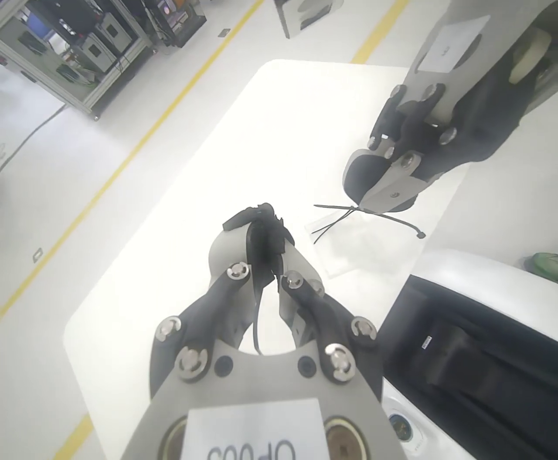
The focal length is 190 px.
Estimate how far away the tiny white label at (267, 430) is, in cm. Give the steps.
Physical size ≈ 3.4 cm
Edge pixels: (185, 433), (323, 428)
Apparent size = √((323 − 185)² + (433 − 428)²) = 138 px
Depth = focal length × physical size / apparent size = 190 × 3.4 / 138 = 4.7 cm
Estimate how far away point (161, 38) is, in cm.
231.8
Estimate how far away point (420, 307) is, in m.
0.621
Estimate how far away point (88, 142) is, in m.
2.278
